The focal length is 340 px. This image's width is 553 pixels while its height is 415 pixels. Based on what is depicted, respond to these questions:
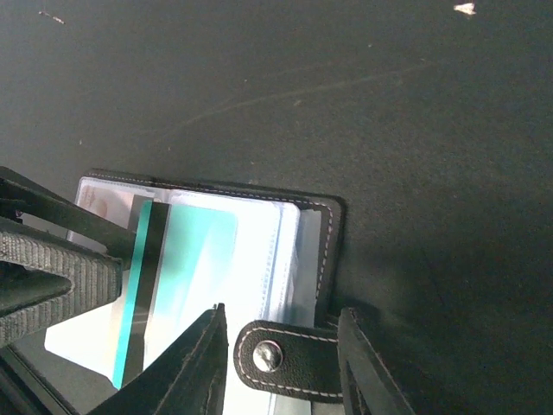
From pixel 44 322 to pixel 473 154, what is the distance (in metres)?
0.154

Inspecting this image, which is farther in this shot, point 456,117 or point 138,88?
point 138,88

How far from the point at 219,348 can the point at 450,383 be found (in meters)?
0.073

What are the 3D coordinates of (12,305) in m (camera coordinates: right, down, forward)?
(-0.089, 0.033, 0.114)

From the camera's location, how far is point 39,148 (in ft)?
0.766

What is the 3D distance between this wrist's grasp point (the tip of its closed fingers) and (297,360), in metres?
0.020

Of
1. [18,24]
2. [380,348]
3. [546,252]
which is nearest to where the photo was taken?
[380,348]

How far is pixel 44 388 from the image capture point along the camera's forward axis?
7.78 inches

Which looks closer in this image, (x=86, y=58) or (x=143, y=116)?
(x=143, y=116)

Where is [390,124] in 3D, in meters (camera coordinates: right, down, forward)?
(0.043, -0.030, 0.121)

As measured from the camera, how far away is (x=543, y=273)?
9.5 centimetres

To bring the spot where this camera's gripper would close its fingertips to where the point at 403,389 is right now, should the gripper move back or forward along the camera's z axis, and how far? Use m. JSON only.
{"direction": "back", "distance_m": 0.042}

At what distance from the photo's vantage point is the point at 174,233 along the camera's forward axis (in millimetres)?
147

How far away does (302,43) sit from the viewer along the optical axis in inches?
5.65

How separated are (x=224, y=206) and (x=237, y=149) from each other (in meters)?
0.030

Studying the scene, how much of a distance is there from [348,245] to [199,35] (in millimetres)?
132

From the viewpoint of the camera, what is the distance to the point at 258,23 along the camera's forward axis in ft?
0.513

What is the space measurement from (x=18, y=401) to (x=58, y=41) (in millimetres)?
242

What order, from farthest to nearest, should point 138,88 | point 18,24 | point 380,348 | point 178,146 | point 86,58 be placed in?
point 18,24 → point 86,58 → point 138,88 → point 178,146 → point 380,348

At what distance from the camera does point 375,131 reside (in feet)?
0.406

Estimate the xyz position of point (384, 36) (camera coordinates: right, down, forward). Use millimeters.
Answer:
(42, -65, 127)

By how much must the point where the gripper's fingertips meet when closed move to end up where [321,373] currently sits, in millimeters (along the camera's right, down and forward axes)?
(12, 18, 9)

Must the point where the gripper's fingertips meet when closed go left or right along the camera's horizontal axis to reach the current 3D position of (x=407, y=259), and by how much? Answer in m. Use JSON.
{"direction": "right", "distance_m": 0.042}

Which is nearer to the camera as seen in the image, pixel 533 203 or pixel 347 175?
pixel 533 203

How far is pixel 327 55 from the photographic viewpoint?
0.451ft

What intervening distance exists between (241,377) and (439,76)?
0.120 meters

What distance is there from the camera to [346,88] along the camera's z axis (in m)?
0.131
